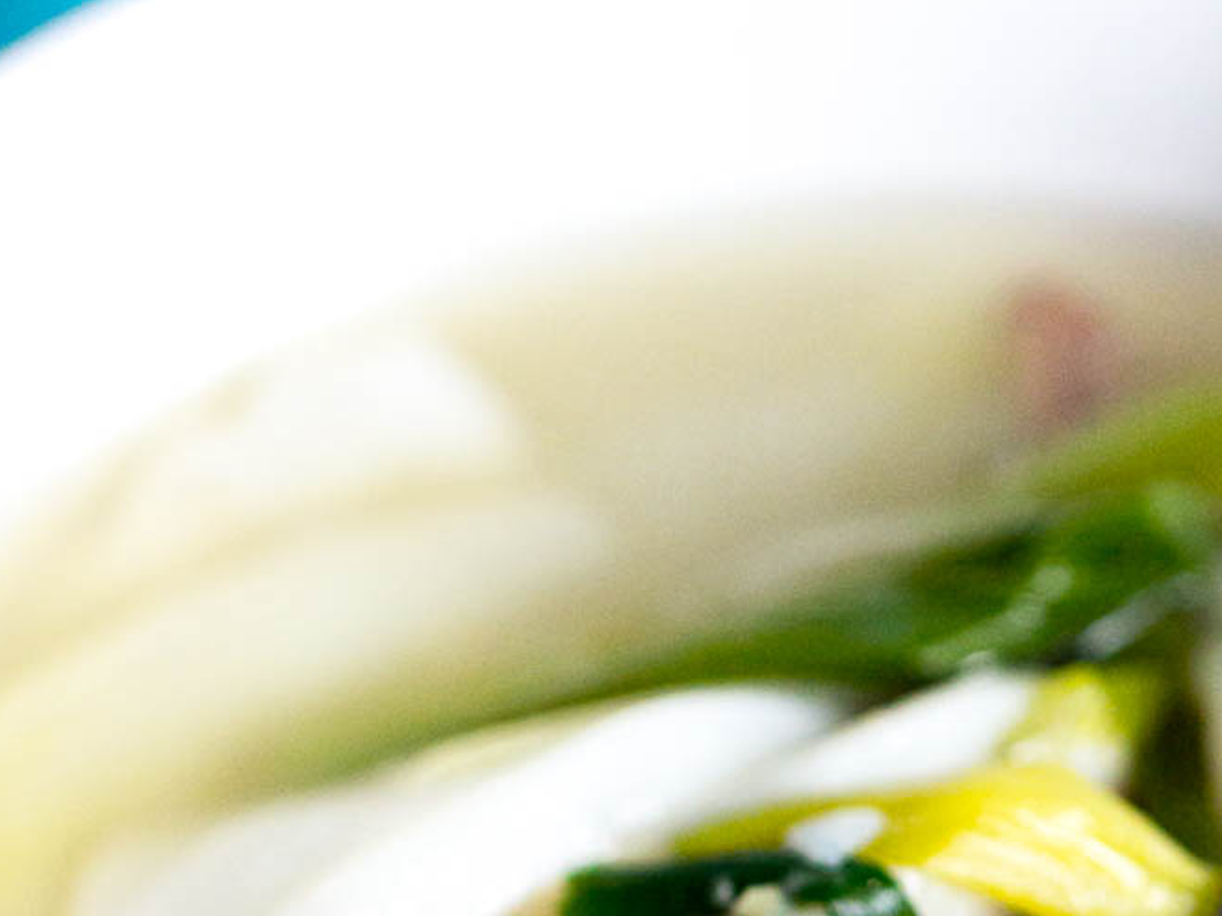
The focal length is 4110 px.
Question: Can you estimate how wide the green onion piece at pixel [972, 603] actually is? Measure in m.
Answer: 0.009 m

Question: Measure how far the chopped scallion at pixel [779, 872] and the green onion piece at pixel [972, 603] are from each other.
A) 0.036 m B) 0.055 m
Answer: A

